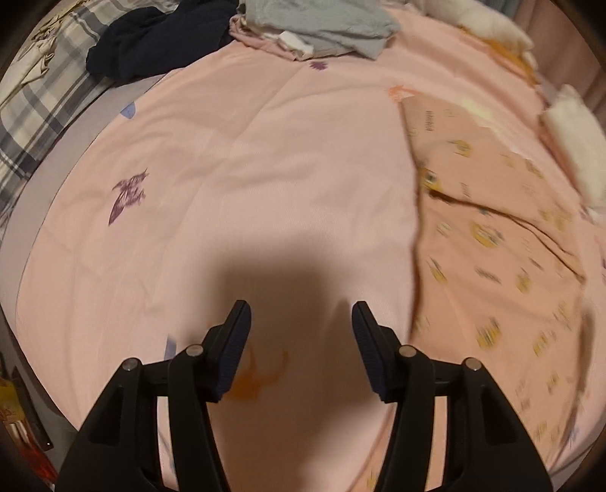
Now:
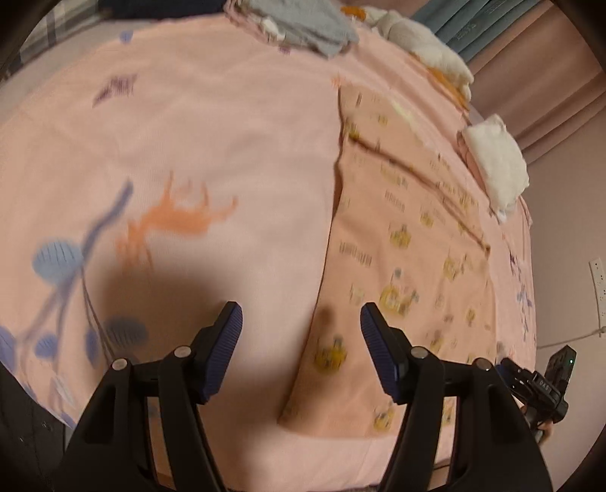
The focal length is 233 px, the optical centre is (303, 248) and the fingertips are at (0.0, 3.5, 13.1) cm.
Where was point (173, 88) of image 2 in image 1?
[190, 179]
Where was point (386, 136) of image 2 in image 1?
[472, 176]
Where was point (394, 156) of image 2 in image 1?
[486, 203]
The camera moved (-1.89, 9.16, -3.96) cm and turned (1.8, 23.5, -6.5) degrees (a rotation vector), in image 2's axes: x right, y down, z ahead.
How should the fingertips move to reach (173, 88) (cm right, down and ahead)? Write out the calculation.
Same point in image 1: (190, 179)
Lens distortion: too large to triangulate
Depth ≈ 15.8 cm
Right of the camera ≈ -12.6 cm
Down from the camera ≈ -15.5 cm
From the fingertips = (right, down, depth) − fingertips = (-12.6, -15.5, 15.8) − (0.0, 3.5, 13.1) = (-12.6, -19.0, 2.7) cm
Between the fingers? no
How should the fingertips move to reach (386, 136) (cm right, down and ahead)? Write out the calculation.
Same point in image 1: (472, 176)
Lens distortion: too large to triangulate
Depth ≈ 26.8 cm
Right of the camera ≈ 10.9 cm
Down from the camera ≈ -14.8 cm
From the fingertips = (right, down, depth) − fingertips = (10.9, -14.8, 26.8) − (0.0, 3.5, 13.1) = (10.9, -18.3, 13.7) cm
Between the fingers? no
